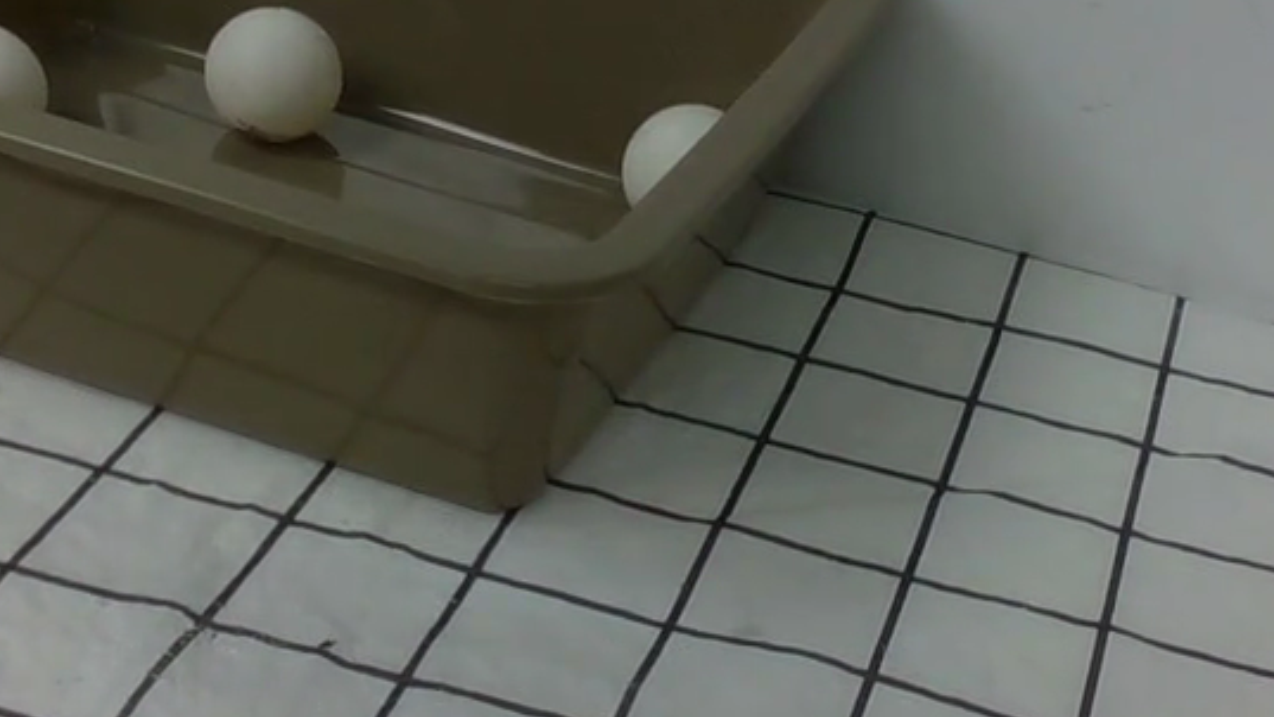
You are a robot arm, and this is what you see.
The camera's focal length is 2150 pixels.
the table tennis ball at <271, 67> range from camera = 25.2 inches
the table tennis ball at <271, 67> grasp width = 1.6 inches
